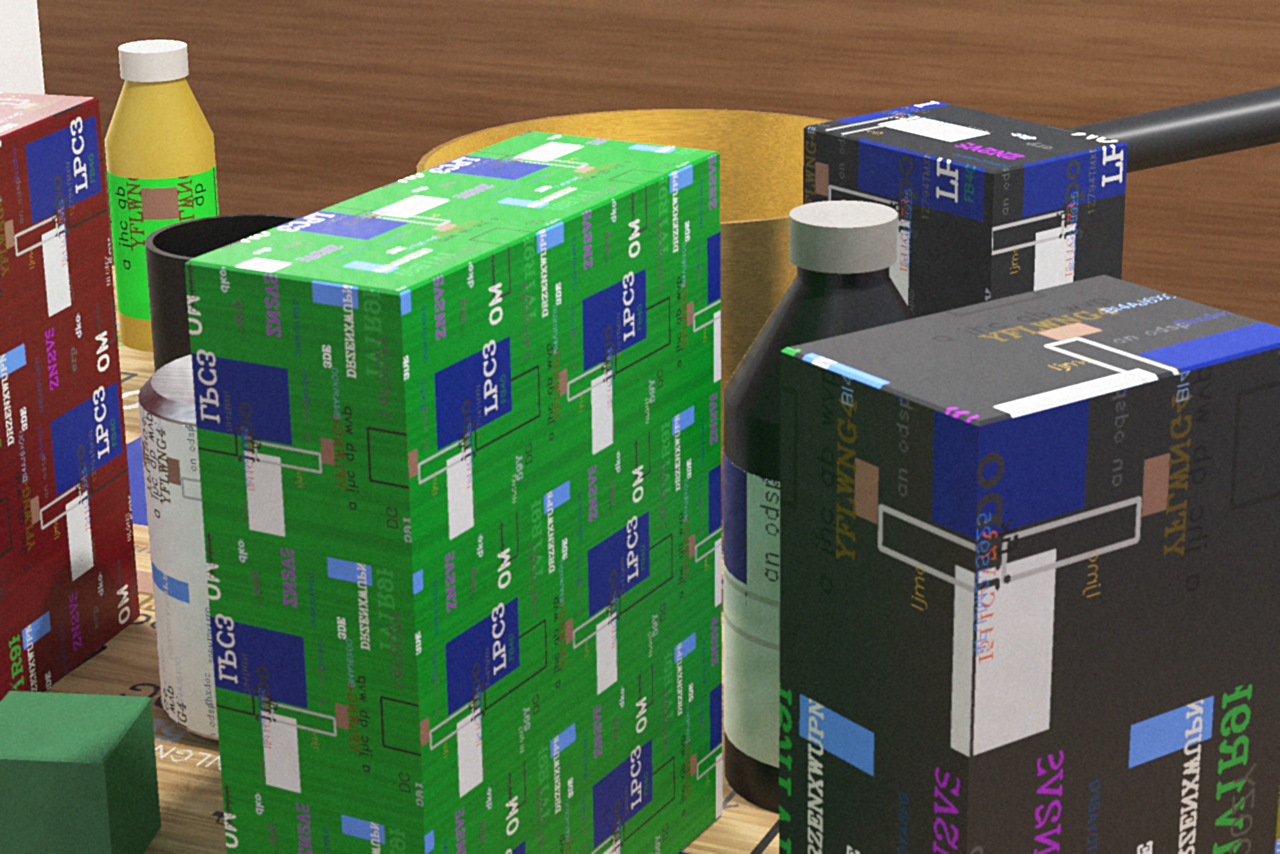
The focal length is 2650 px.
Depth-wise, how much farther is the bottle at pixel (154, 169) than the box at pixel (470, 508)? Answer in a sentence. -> Along the optical axis, the bottle at pixel (154, 169) is offset behind the box at pixel (470, 508) by 56.0 cm.
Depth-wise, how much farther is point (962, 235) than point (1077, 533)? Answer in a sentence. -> Along the optical axis, point (962, 235) is offset behind point (1077, 533) by 25.1 cm.
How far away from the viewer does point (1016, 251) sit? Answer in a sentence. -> The distance between the lens and point (1016, 251) is 82.0 cm.
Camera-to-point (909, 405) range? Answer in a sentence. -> From the viewpoint of this photo, point (909, 405) is 56.2 cm away.
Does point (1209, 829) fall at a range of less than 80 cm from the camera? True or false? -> True
